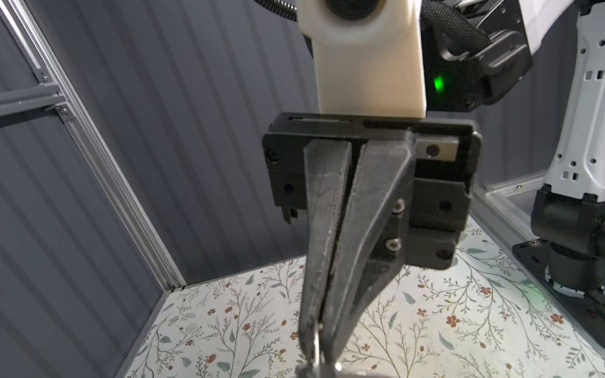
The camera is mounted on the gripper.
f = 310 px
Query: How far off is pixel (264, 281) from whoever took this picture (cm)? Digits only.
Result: 66.8
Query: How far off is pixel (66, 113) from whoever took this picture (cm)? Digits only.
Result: 64.2
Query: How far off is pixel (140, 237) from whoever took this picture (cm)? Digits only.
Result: 75.2
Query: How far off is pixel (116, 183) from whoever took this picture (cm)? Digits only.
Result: 70.5
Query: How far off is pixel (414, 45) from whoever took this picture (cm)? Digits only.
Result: 12.6
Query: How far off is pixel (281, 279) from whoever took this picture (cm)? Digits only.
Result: 65.7
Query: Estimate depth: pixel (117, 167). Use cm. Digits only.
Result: 70.6
